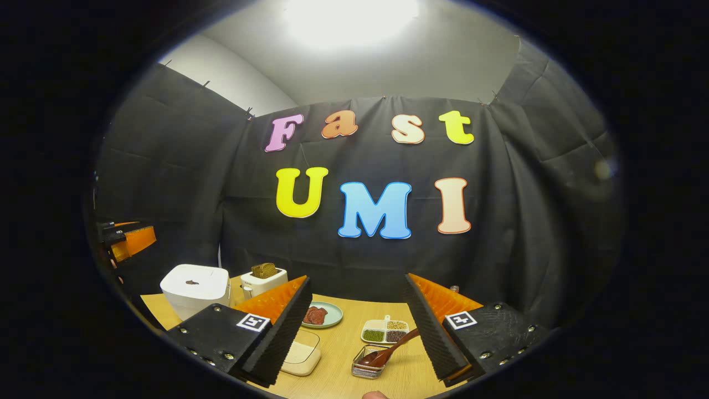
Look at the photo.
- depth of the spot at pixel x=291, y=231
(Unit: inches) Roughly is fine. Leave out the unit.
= 37
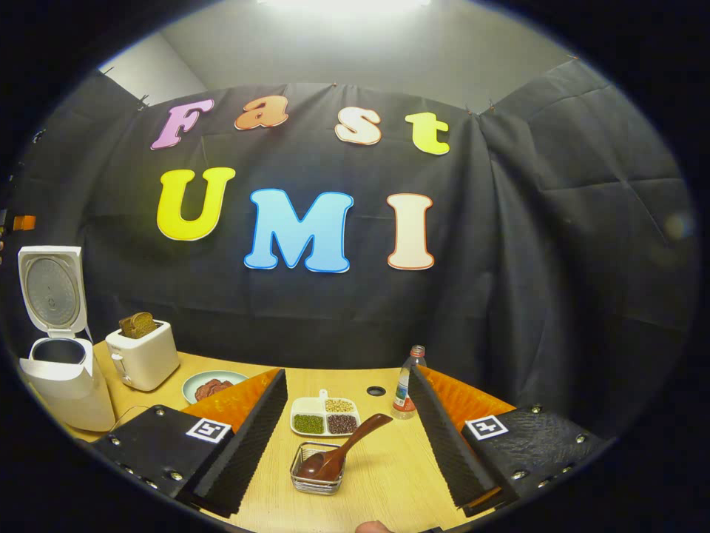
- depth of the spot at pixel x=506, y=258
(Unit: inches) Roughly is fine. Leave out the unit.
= 26
